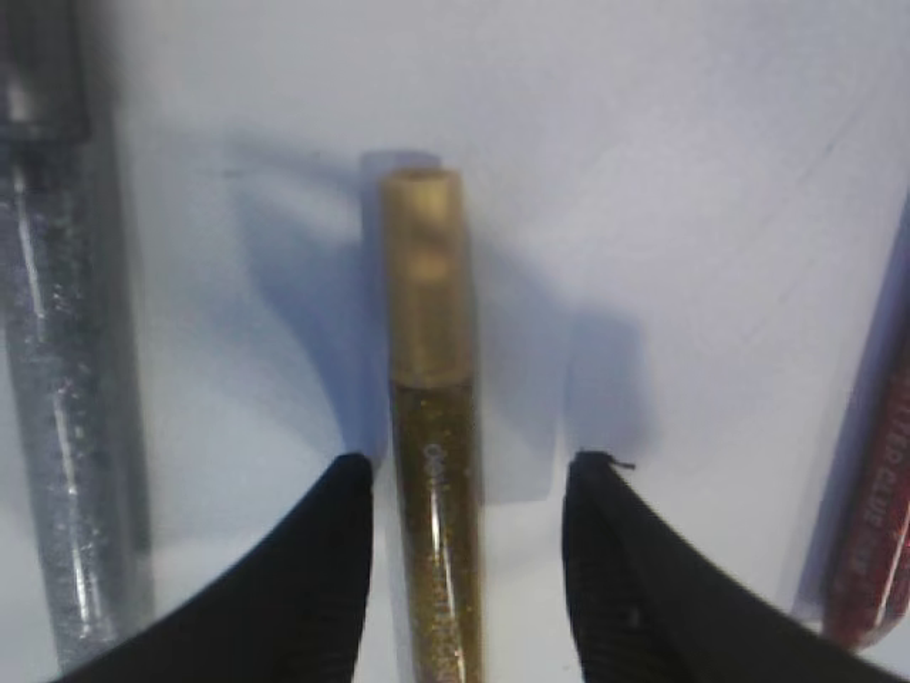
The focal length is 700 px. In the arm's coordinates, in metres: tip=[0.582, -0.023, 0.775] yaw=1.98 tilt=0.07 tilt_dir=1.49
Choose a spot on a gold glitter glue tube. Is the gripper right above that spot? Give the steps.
Gold glitter glue tube: pixel (430, 427)
Going straight down, the gripper lands at: (468, 502)
Gap right in the picture ≈ -0.007 m
Gap up in the picture ≈ 0.017 m
Picture right, in the arm's axes = (cos(yaw), sin(yaw)) = (cos(1.98), sin(1.98)) = (-0.398, 0.917)
Picture up, in the arm's axes = (-sin(yaw), cos(yaw)) = (-0.917, -0.398)
Move = gap right × picture right + gap up × picture up = -0.007 × (-0.398, 0.917) + 0.017 × (-0.917, -0.398) = (-0.013, -0.013) m
Target = tip + move = (0.582, -0.023) + (-0.013, -0.013) = (0.569, -0.036) m
Length of the move = √((-0.013)² + (-0.013)²) = 0.018 m
Lined up (within 0.02 m)? 0.018 < 0.02, so yes
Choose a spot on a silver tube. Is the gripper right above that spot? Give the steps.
Silver tube: pixel (66, 400)
Going straight down, the gripper lands at: (468, 502)
Gap right in the picture ≈ -0.061 m
Gap up in the picture ≈ 0.023 m
Picture right, in the arm's axes = (cos(yaw), sin(yaw)) = (cos(1.98), sin(1.98)) = (-0.398, 0.917)
Picture up, in the arm's axes = (-sin(yaw), cos(yaw)) = (-0.917, -0.398)
Move = gap right × picture right + gap up × picture up = -0.061 × (-0.398, 0.917) + 0.023 × (-0.917, -0.398) = (0.003, -0.065) m
Target = tip + move = (0.582, -0.023) + (0.003, -0.065) = (0.585, -0.088) m
Length of the move = √(0.003² + (-0.065)²) = 0.065 m
Lined up (within 0.02 m)? 0.065 ≥ 0.02, so no
